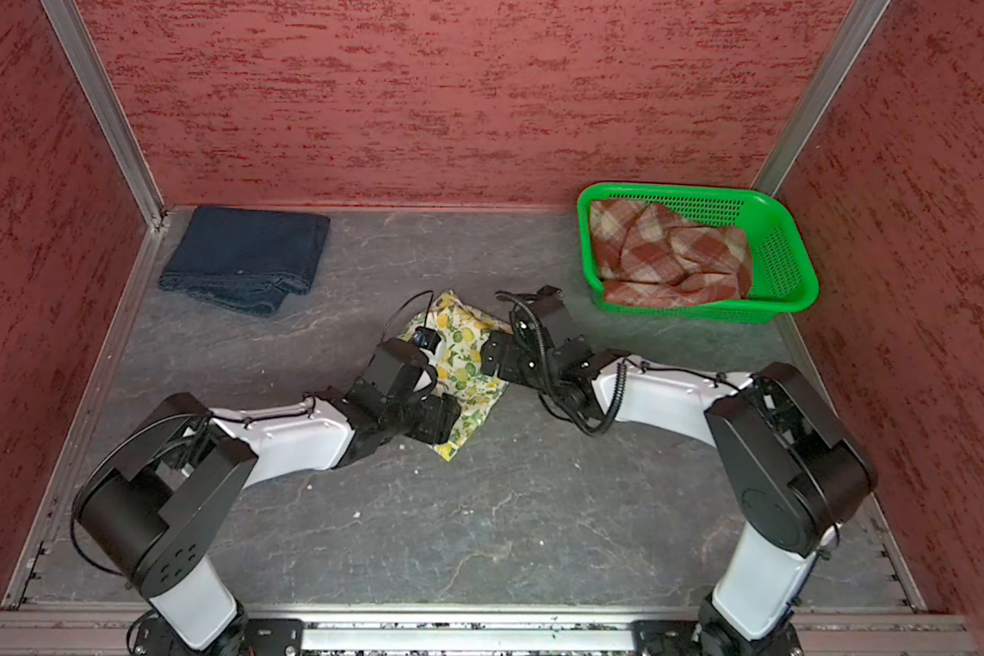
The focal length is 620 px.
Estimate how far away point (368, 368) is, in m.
0.753
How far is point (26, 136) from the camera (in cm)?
87.7
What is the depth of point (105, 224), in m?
1.099
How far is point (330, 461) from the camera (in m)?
0.648
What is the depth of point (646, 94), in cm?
106.8
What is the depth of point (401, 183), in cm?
122.2
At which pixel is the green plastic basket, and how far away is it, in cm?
(782, 275), 108.6 cm
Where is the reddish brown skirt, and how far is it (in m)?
(644, 256), 1.112 m
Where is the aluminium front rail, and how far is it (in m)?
(14, 644), 1.348 m
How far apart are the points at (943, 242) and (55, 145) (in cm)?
125.6
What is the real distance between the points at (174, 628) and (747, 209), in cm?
110.9
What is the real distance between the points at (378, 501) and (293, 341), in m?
0.310
